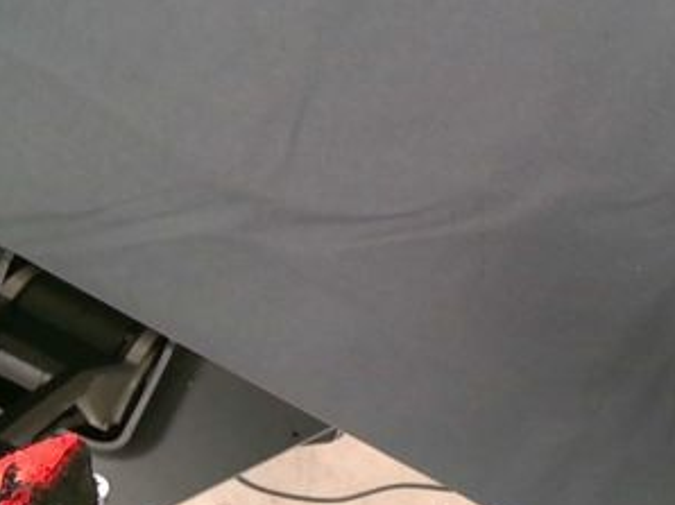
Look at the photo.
1. Which is the more faraway one, the spot at 325,3 or the spot at 218,415?
The spot at 218,415.
2. Determine whether the spot at 182,399 or the spot at 664,229 is closer to the camera.
The spot at 664,229.
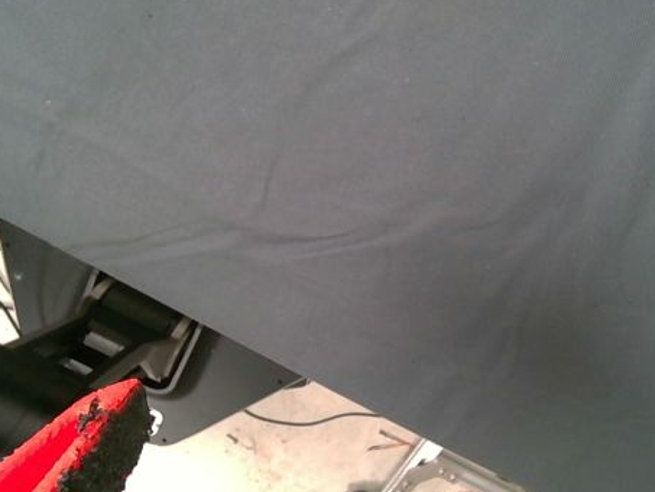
3. Which is the more faraway one, the spot at 328,165 or the spot at 158,323?
The spot at 158,323.
4. Determine whether the spot at 360,430 or the spot at 340,136 is closer to the camera.
The spot at 340,136.
